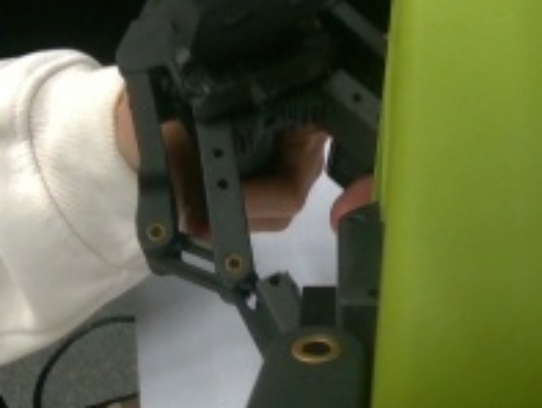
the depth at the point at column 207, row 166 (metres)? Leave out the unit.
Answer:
0.173
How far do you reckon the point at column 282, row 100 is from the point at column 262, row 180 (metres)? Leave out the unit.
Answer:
0.038
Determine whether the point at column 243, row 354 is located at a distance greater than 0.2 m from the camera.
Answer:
Yes
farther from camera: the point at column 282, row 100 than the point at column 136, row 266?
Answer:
No
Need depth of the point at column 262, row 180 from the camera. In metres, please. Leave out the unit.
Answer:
0.217
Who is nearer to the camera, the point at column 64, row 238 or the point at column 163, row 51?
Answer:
point at column 163, row 51
